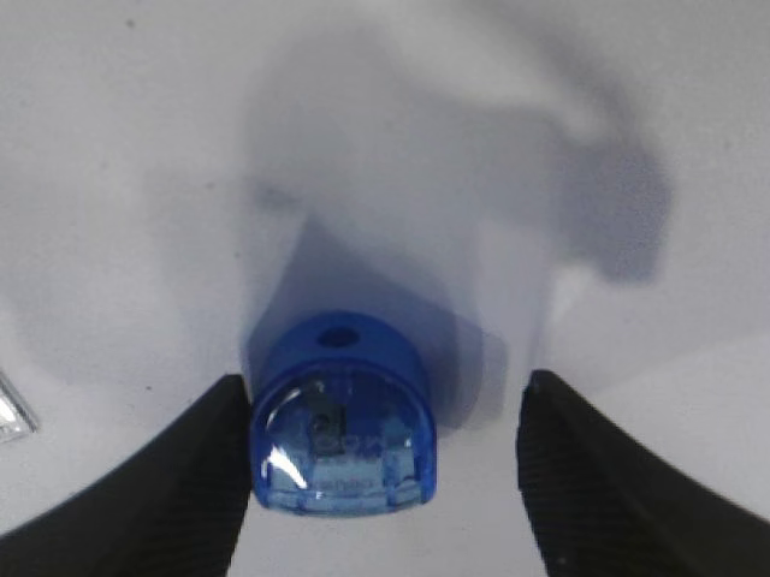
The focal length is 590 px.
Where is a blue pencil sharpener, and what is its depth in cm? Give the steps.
Position in the image: (343, 427)
Edges: (343, 311), (343, 515)
Apparent span = 515 - 311 = 204 px
Actual span ≈ 4.0 cm
Distance from the camera = focal length × actual span / apparent span = 590 × 4.0 / 204 = 11.6 cm
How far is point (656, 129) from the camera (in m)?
0.106
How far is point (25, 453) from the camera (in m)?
0.133
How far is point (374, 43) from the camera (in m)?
0.100
